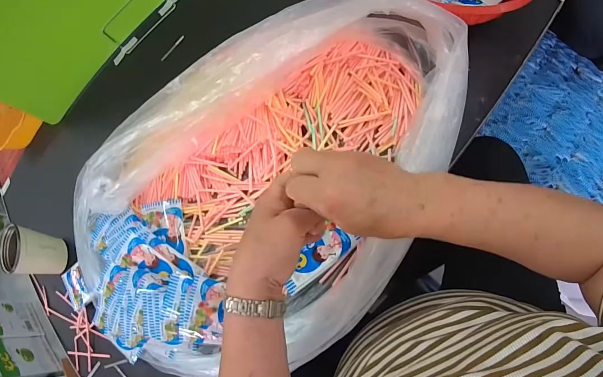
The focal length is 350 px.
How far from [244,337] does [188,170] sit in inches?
10.95

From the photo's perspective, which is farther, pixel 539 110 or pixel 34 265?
pixel 539 110

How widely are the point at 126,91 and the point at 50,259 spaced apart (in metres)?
0.350

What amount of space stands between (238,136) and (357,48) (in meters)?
0.207

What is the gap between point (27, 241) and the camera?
1.444 feet

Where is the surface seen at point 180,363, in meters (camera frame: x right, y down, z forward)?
(-0.172, 0.243, 0.418)

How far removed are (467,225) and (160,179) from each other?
1.364 feet

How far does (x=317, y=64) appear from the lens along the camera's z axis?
1.508ft

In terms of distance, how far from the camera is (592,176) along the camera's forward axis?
48.4 cm

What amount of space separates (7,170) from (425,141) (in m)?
0.988

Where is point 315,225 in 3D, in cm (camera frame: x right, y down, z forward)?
(1.4, 3.6, 33.4)

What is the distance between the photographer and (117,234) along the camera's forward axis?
45.7 centimetres

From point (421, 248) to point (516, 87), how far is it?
0.384 metres

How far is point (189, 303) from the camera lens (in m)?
0.395

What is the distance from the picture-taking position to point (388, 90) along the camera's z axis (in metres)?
0.436

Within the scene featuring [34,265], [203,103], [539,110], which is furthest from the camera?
[539,110]

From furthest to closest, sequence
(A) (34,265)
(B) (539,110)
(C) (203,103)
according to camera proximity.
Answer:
(B) (539,110)
(A) (34,265)
(C) (203,103)

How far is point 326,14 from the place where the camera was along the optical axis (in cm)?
34.5

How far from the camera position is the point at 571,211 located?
217 millimetres

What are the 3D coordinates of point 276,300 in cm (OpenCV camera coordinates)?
(-2.3, 10.4, 30.8)

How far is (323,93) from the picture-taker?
0.462 m

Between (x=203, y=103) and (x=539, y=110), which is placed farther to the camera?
(x=539, y=110)
